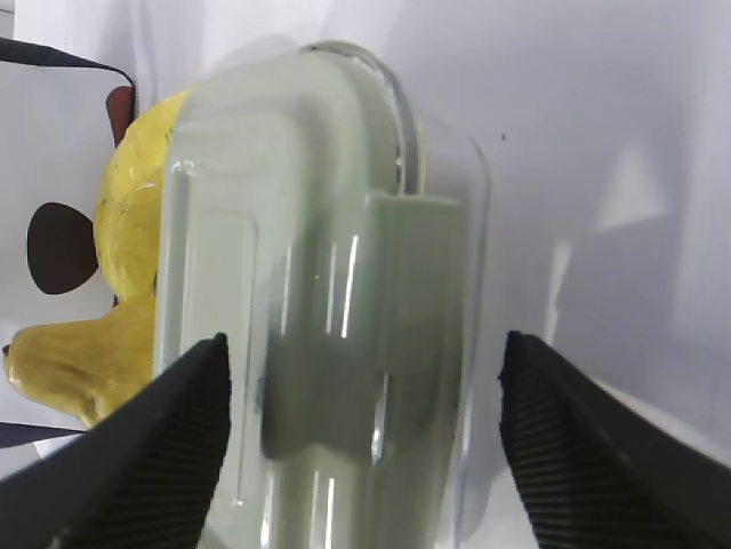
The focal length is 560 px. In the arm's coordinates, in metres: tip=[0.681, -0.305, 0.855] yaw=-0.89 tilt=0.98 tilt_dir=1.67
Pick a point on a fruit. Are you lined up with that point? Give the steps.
Fruit: at (82, 368)
Where the gripper would land if lowered straight down: (362, 371)
Offset right in the picture ~ -0.154 m
Offset up in the picture ~ -0.015 m
Picture right, in the arm's axes = (cos(yaw), sin(yaw)) = (cos(-0.89), sin(-0.89)) = (0.629, -0.777)
Picture up, in the arm's axes = (-sin(yaw), cos(yaw)) = (0.777, 0.629)
Move = offset right * picture right + offset up * picture up = -0.154 * (0.629, -0.777) + (-0.015) * (0.777, 0.629) = (-0.109, 0.110) m
Goal = tip + move = (0.681, -0.305) + (-0.109, 0.110) = (0.572, -0.195) m
Length of the move = sqrt((-0.109)**2 + 0.110**2) = 0.155 m
Lined up (within 0.02 m)? 0.155 >= 0.02, so no
